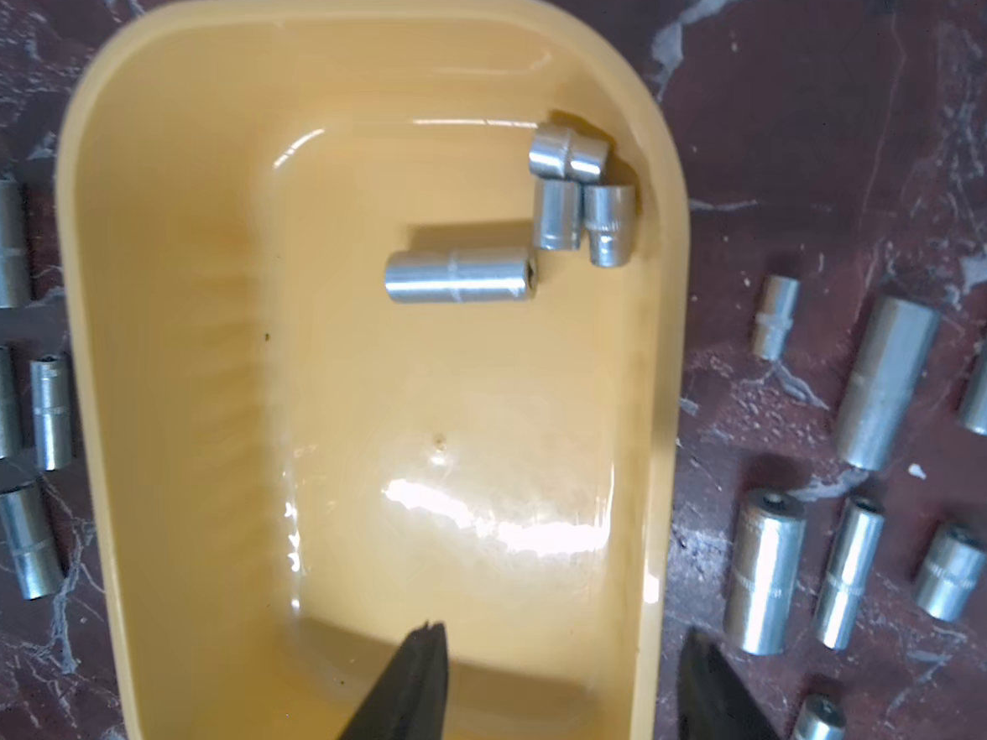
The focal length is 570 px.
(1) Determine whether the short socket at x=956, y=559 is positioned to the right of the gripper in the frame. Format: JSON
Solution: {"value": true}
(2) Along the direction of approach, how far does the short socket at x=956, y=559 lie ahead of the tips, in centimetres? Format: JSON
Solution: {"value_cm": 6.5}
